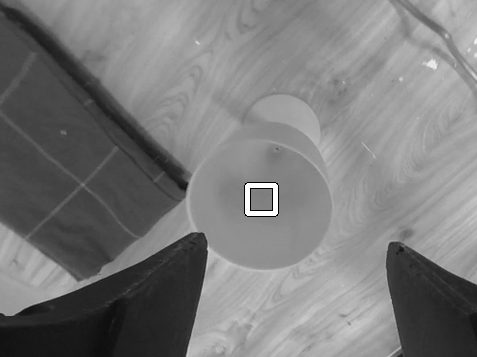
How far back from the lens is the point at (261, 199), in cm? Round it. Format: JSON {"estimate_cm": 25}
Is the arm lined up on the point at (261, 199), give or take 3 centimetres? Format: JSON {"estimate": false}
